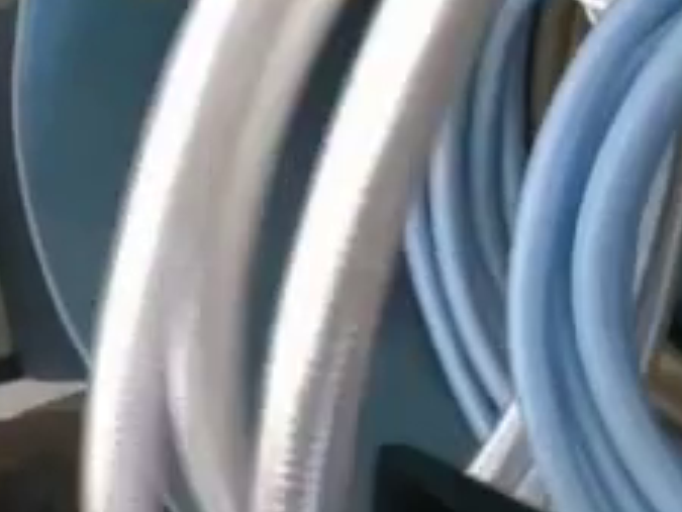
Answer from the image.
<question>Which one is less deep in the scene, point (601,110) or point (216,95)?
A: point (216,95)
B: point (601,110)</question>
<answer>A: point (216,95)</answer>
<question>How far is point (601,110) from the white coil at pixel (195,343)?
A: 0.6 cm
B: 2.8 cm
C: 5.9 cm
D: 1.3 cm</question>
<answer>C: 5.9 cm</answer>
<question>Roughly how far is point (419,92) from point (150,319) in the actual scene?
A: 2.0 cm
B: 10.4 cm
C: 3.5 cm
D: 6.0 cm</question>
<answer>C: 3.5 cm</answer>
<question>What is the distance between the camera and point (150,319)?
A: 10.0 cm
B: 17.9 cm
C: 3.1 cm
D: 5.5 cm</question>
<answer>A: 10.0 cm</answer>
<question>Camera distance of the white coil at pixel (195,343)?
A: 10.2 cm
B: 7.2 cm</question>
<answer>A: 10.2 cm</answer>
